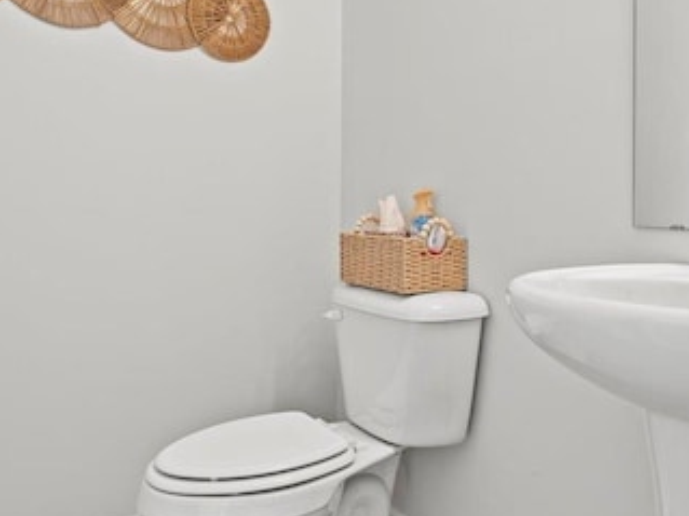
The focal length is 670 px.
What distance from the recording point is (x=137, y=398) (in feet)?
6.42

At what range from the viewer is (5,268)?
1.77 m

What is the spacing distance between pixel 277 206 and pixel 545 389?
1.01 metres

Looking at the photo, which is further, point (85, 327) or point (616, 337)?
point (85, 327)

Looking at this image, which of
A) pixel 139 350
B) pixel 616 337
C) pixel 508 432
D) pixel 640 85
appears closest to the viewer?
pixel 616 337

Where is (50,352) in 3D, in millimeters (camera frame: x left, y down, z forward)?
(768, 242, 1837)

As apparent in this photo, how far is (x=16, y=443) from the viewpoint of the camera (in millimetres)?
1815

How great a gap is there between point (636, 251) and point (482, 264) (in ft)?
1.47

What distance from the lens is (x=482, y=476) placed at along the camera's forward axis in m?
1.73

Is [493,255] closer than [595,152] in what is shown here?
No

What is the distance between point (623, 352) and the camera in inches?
32.2

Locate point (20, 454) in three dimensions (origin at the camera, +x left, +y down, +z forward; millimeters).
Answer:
(827, 496, 1823)

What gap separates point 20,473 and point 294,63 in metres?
1.38

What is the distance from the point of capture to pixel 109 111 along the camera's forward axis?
1.85 m

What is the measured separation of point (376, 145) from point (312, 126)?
256mm

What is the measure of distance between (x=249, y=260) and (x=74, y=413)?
628 millimetres

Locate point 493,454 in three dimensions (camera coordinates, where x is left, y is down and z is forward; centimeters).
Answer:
(-37, 48, 169)

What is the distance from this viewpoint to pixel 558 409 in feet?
4.88

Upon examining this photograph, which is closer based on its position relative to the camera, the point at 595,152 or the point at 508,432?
the point at 595,152

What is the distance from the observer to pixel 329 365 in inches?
89.1

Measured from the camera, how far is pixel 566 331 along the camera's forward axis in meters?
0.89

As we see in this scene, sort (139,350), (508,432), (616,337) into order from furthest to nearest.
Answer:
(139,350) → (508,432) → (616,337)

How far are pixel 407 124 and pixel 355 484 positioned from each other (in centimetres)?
98
